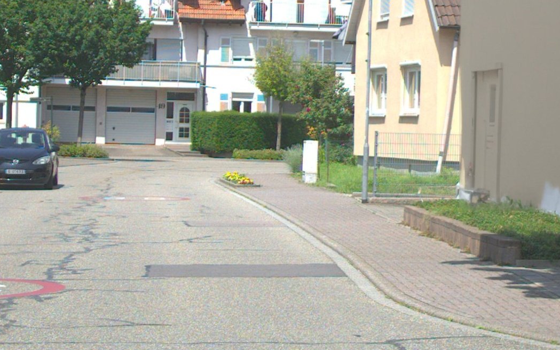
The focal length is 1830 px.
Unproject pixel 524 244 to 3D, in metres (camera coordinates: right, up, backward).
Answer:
(2.60, -0.74, -19.59)

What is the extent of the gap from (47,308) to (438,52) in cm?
3547

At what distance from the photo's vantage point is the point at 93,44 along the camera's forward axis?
70.6 meters

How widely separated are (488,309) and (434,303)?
0.57 m

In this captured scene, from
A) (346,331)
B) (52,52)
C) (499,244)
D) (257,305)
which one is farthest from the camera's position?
(52,52)

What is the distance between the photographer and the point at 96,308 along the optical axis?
15555mm

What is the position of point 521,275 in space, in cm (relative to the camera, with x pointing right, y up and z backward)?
(247, -102, -1880)

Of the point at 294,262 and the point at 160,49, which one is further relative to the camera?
the point at 160,49

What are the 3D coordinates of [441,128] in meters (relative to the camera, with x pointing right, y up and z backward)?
(4.38, 1.27, -49.79)

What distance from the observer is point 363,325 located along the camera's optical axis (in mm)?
14273

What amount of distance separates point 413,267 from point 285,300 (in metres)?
3.68

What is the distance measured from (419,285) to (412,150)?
3502 centimetres

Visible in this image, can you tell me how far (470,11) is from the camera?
48.6 meters

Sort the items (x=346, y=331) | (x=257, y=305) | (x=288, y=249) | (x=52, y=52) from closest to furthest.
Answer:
(x=346, y=331) < (x=257, y=305) < (x=288, y=249) < (x=52, y=52)

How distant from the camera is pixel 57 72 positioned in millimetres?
74676

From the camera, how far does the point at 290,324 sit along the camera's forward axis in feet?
47.2

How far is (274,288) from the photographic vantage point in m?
17.5

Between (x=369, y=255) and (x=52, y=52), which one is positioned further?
(x=52, y=52)

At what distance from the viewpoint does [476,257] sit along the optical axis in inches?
832

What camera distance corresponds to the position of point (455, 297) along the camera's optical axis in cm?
1654

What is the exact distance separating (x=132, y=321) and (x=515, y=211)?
35.4 ft

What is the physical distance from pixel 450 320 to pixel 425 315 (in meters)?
0.44

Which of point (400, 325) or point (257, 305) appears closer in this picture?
point (400, 325)
